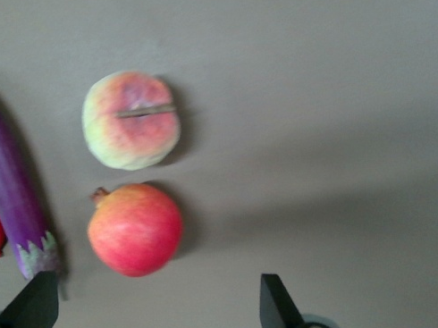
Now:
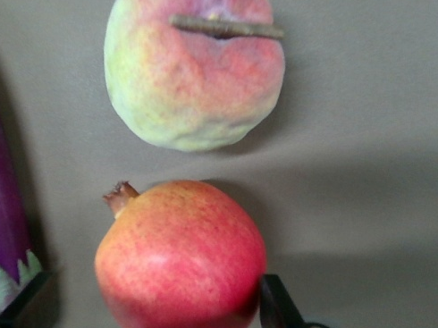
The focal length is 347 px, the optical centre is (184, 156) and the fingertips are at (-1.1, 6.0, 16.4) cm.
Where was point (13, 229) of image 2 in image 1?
[36, 219]
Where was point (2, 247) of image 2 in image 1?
[30, 230]
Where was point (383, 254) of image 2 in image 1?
[247, 214]
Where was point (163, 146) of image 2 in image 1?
[118, 168]
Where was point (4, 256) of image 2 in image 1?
[33, 235]
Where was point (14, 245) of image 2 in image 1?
[38, 228]
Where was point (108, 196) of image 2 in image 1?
[91, 196]
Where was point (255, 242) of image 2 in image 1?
[171, 214]
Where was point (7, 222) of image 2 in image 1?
[32, 215]
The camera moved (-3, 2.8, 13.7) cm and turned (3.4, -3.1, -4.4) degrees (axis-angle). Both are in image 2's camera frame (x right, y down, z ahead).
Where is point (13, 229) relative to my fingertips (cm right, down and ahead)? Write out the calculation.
In image 1: (36, 219)
Lens distortion: small
With the camera's turn undone = (36, 219) rotated by (-3.4, 3.1, 4.4) degrees = (51, 228)
Parallax in x = 51 - 13 = 38 px
Pixels from centre = 51 - 184 = -133 px
Depth = (focal length × move right - pixels from centre × move ahead) / parallax = (347 × (-3) - (-133) × 13.7) / 38 = (-1041 - (-1822.1)) / 38 = 781.1 / 38 = 20.6 cm
Right of the camera = (x - centre x) × depth / focal length = (13 - 184) × 20.6 / 347 = -10.2 cm
Down from the camera = (y - centre y) × depth / focal length = (229 - 156) × 20.6 / 347 = 4.3 cm
From the fingertips = (right, down, depth) - fingertips = (-10.2, 4.3, 20.6) - (-1.1, 6.0, 16.4) = (-9.1, -1.7, 4.2) cm
If I closed now, would that point be between the fingertips? no
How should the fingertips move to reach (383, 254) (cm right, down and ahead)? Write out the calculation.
In image 1: (247, 214)
Lens distortion: small
With the camera's turn undone = (247, 214) rotated by (-3.4, 3.1, 4.4) degrees = (262, 242)
Parallax in x = 262 - 383 = -121 px
Pixels from centre = 262 - 184 = 78 px
Depth = (focal length × move right - pixels from centre × move ahead) / parallax = (347 × (-3) - 78 × 13.7) / (-121) = (-1041 - 1068.6) / (-121) = -2109.6 / (-121) = 17.4 cm
Right of the camera = (x - centre x) × depth / focal length = (383 - 184) × 17.4 / 347 = 10.0 cm
Down from the camera = (y - centre y) × depth / focal length = (254 - 156) × 17.4 / 347 = 4.9 cm
From the fingertips = (right, down, depth) - fingertips = (10.0, 4.9, 17.4) - (-1.1, 6.0, 16.4) = (11.1, -1.1, 1.0) cm
If I closed now, would that point be between the fingertips? no
